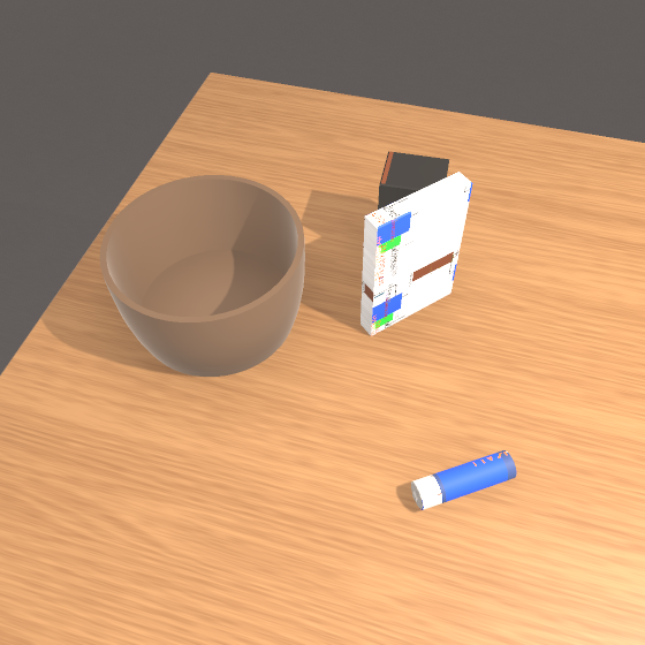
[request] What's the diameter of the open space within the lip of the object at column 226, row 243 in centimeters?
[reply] 10
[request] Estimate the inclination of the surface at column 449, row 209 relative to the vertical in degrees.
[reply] 0
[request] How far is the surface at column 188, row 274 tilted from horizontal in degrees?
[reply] 0
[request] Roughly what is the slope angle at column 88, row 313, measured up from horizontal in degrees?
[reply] 0
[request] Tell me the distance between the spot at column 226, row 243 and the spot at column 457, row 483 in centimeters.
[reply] 20
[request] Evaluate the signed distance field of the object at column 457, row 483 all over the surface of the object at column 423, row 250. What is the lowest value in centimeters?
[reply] 9
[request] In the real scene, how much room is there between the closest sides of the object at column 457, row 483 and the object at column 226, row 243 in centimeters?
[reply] 10
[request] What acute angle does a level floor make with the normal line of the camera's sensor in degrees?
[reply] 52
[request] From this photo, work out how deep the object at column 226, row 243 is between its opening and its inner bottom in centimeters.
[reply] 5
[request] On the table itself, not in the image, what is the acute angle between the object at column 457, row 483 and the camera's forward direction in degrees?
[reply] 72
